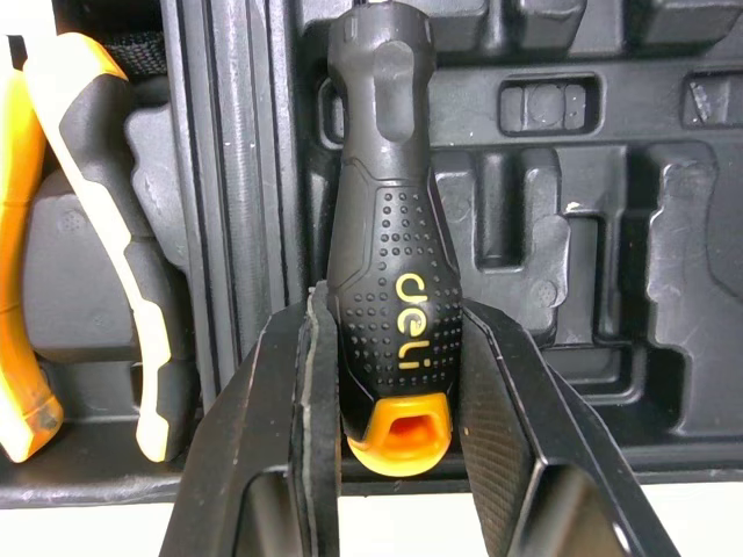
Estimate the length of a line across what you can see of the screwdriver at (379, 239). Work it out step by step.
Real size ≈ 2.2 cm
Edges: (331, 244), (448, 234)
Size in the image = √((448 - 331)² + (244 - 234)²) = 117 px
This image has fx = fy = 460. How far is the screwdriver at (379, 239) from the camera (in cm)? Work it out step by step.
Depth = focal length × real size / size in the image = 460 × 2.2 / 117 = 8.6 cm
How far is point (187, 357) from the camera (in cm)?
11.1
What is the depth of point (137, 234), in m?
0.10
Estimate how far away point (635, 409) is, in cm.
12.0
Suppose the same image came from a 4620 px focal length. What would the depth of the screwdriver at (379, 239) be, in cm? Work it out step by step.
Depth = focal length × real size / size in the image = 4620 × 2.2 / 117 = 86.9 cm
